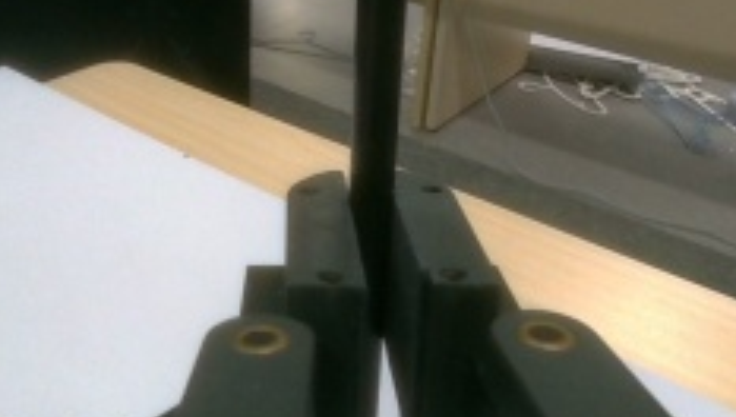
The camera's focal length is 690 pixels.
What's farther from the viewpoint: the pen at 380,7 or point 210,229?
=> Point 210,229.
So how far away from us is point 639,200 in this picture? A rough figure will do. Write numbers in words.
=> One hundred sixty-three centimetres.
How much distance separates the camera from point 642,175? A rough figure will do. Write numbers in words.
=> One hundred seventy-three centimetres.
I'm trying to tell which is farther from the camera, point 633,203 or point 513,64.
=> Point 513,64.
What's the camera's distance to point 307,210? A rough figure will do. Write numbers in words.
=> Ten centimetres.
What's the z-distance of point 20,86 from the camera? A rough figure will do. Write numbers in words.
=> Forty-four centimetres.
